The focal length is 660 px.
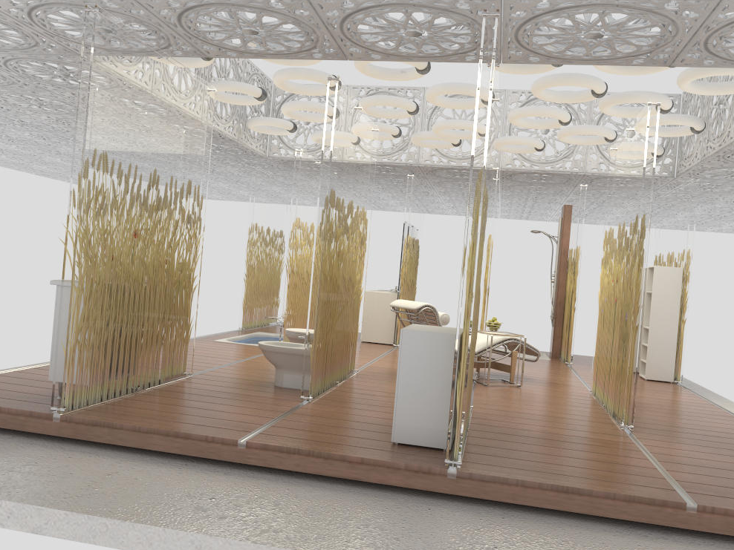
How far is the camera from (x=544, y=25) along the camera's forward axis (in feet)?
14.3

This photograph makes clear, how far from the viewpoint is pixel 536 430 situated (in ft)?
16.1

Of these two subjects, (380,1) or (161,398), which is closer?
(380,1)

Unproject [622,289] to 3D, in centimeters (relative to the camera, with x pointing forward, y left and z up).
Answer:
(560, -218, -12)

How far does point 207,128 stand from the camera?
19.1 feet

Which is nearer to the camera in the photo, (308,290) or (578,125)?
(578,125)

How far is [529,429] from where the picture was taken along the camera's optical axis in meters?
4.93

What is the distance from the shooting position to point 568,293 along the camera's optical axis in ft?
32.3

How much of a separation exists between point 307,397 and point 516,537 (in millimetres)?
2378

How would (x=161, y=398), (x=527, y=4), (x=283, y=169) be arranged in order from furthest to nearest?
(x=283, y=169) → (x=161, y=398) → (x=527, y=4)

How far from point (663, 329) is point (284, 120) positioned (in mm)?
5755

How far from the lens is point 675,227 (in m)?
8.94

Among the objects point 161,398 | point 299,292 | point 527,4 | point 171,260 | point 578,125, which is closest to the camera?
point 527,4

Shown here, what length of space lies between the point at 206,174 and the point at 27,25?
179 cm

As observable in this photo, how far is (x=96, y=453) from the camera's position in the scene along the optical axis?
3.99 meters

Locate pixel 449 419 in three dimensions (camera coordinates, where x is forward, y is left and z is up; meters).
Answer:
(3.73, -0.47, -0.82)

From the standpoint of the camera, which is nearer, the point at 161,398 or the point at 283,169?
the point at 161,398

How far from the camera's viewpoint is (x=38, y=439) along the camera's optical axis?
4183 mm

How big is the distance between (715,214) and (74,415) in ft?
40.5

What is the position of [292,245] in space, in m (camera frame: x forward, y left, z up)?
(8.52, 0.97, 0.38)

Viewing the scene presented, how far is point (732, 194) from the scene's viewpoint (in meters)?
10.3

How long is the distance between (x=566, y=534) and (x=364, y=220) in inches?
155

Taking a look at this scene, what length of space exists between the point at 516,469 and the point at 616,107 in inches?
188
